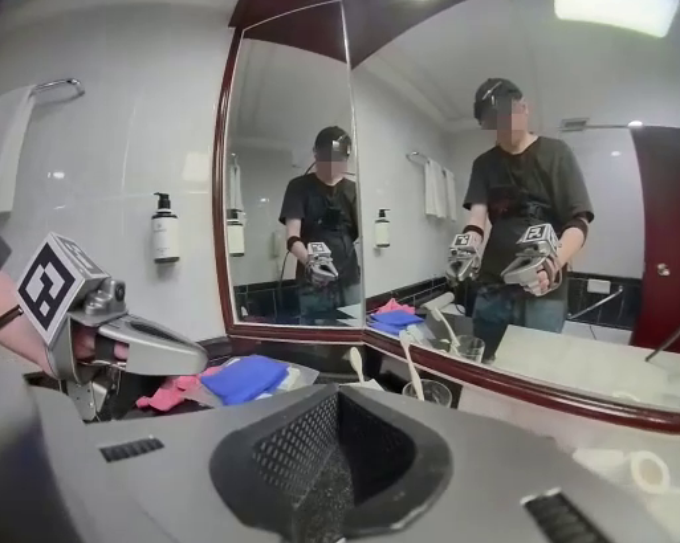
how far away is the point at (444,235) from the camera in this shot
Answer: Depth: 1362 millimeters.
How far would I have to move to get from the point at (444,235) to the point at (446,188) in a straight line?
Answer: Just about 330 millimeters.
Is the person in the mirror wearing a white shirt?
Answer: No, it's a dark shirt.
Any idea how far the point at (402,109) is from the brush handle at pixel (414,375)?
Answer: About 1409 millimeters apart.
Is the camera closer to the point at (420,264) than to the brush handle at pixel (414,375)? Write 1 for yes and 0 for no.
Answer: 0
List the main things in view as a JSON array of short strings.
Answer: ["mirror", "person's reflection", "pump bottle", "towels", "towel rail", "blue cloth", "pink cloth", "drinking glass", "white-handled brush", "gripper with black-and-white marker", "ceiling light", "dark red door"]
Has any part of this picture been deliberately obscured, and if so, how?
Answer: Yes, the face is pixelated.
